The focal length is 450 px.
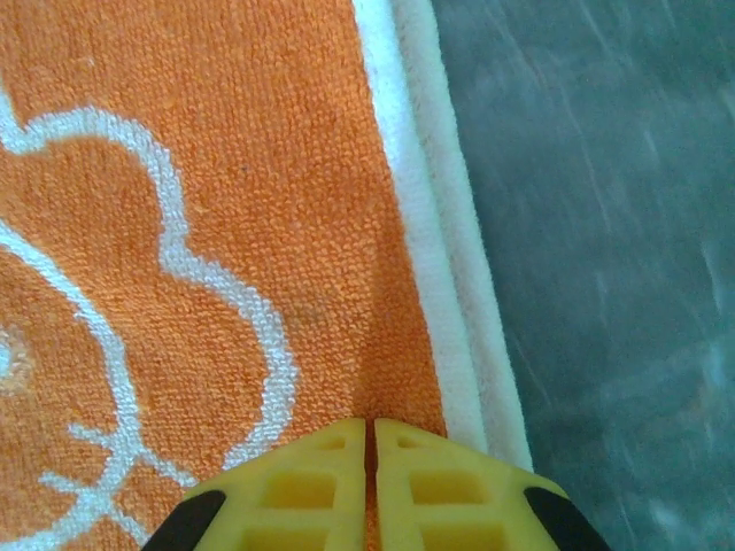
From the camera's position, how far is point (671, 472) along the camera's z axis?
3.25 inches

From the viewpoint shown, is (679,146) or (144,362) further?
(144,362)

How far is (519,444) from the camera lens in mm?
84

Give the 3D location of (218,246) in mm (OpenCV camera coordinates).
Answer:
(-32, -5, 93)

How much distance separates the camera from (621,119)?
0.254 feet

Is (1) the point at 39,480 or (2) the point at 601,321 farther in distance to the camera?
(1) the point at 39,480

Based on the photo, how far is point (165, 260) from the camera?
0.316 feet

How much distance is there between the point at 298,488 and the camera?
2.82 inches

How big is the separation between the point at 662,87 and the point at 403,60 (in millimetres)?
45

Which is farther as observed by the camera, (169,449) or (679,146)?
(169,449)

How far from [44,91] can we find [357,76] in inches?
2.84

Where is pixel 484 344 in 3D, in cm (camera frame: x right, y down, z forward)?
(2.1, 1.4, 8.4)

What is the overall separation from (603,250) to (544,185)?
0.052 feet

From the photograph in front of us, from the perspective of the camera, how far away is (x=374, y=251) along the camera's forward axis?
86mm

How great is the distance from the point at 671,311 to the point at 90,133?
12.2 cm

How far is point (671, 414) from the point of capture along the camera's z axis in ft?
0.267

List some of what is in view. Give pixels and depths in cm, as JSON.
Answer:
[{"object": "towel", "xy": [231, 172], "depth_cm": 9.1}]

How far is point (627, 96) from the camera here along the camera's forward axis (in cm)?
7.7
